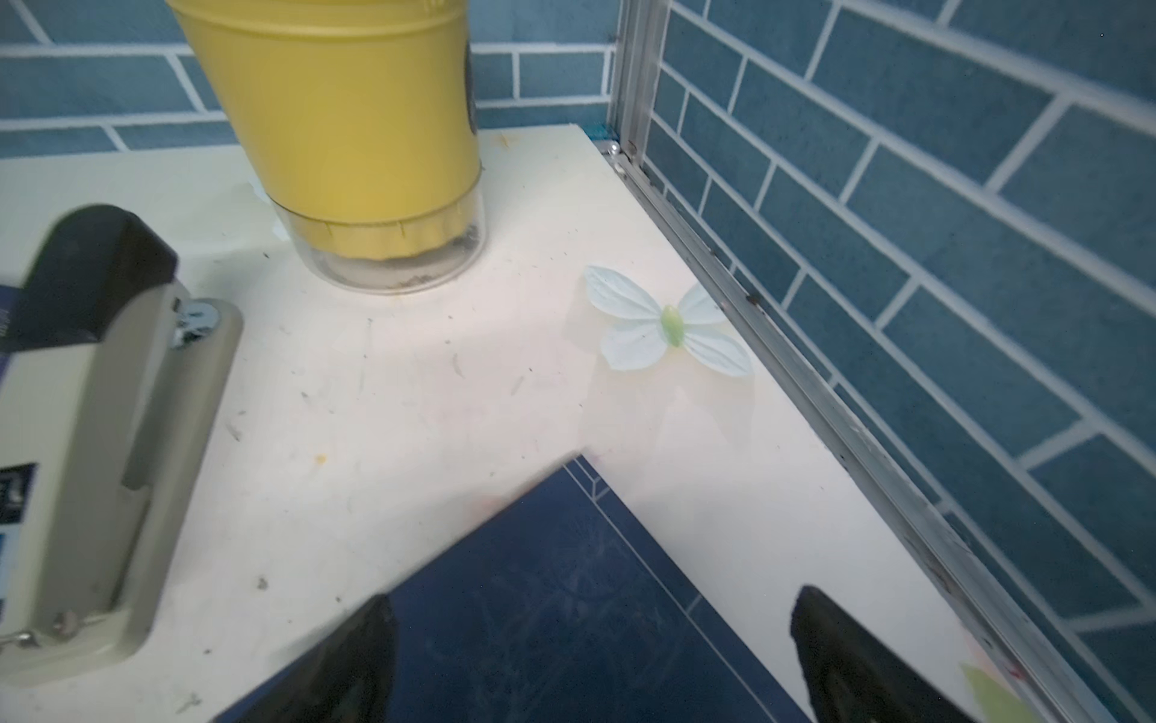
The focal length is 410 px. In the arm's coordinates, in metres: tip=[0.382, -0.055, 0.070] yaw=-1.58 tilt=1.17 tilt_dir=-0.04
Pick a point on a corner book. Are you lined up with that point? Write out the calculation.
Corner book: at (562, 594)
Going straight down, the gripper lands at: (569, 641)
Offset right in the picture ≈ -0.002 m
Offset up in the picture ≈ 0.013 m
Picture right, in the arm's axes = (cos(yaw), sin(yaw)) = (cos(-1.58), sin(-1.58)) = (-0.009, -1.000)
Picture up, in the arm's axes = (-sin(yaw), cos(yaw)) = (1.000, -0.009)
Move = offset right · picture right + offset up · picture up = -0.002 · (-0.009, -1.000) + 0.013 · (1.000, -0.009) = (0.013, 0.002) m
Goal = tip + move = (0.382, -0.055) + (0.013, 0.002) = (0.395, -0.053) m
Length of the move = √(0.013² + 0.002²) = 0.013 m
Lined up (within 0.02 m)? 0.013 < 0.02, so yes
